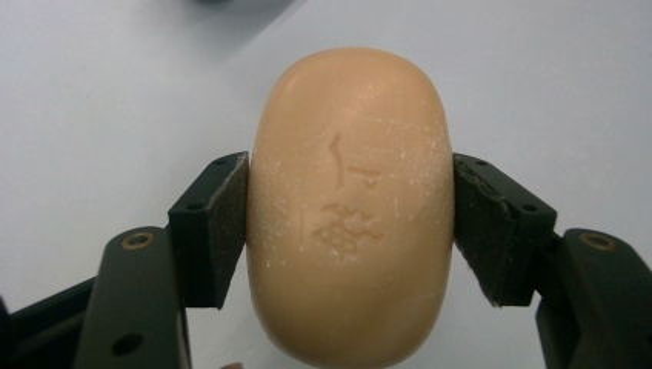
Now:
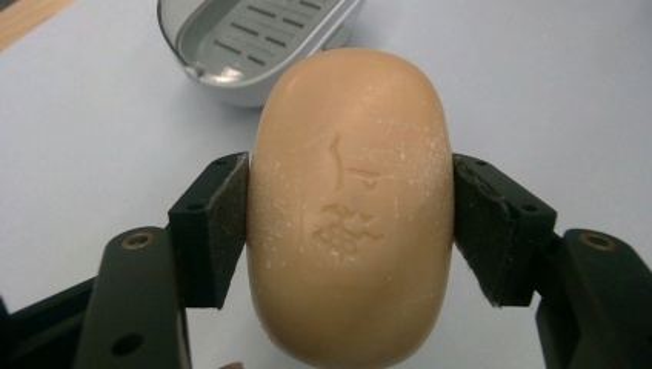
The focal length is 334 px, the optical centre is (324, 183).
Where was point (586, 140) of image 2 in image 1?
[549, 28]
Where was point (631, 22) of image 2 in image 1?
out of view
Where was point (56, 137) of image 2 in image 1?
[17, 39]
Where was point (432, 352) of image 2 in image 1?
hidden
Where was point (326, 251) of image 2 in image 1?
moved
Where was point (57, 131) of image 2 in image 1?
[19, 33]
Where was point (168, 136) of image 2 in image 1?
[129, 35]
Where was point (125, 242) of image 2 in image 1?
on the gripper
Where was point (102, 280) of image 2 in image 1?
on the gripper
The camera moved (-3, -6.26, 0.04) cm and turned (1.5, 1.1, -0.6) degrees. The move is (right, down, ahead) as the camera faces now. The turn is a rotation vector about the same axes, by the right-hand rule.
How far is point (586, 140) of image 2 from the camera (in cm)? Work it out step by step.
Same point in image 1: (549, 28)
Lens distortion: small
Without the rotation = (549, 28) rotated by (-1.5, -1.1, 0.6) degrees = (539, 43)
Disparity in y = 43 - 140 = -97 px
Pixels from centre = 43 - 183 = -140 px
Depth = (focal length * move down - pixels from centre * move ahead) / disparity = (334 * (-6.26) - (-140) * 0.04) / (-97) = (-2090.84 - (-5.6)) / (-97) = -2085.24 / (-97) = 21.5 cm
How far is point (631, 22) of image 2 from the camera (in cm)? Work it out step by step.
Same point in image 1: out of view, so can't triangulate
Depth: about 23.6 cm
